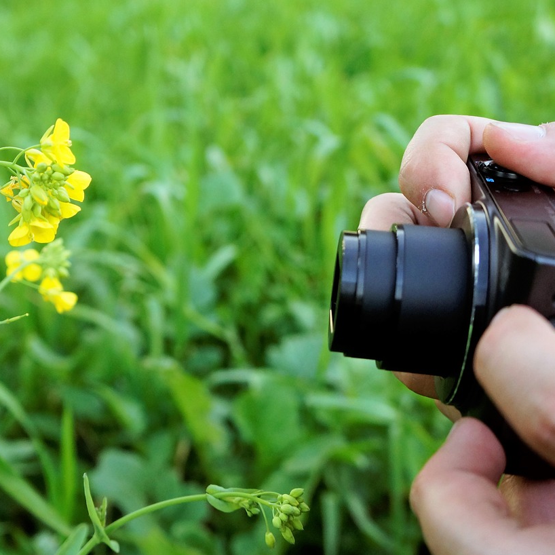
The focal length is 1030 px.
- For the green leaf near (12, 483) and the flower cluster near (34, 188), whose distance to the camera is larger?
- The farther one is the green leaf.
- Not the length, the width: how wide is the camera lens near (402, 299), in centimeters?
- My estimate is 4.5 cm.
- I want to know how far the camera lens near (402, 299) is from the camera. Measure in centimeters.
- Approximately 31.1 cm.
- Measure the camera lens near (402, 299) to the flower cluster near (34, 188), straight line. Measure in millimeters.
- Close to 114 mm.
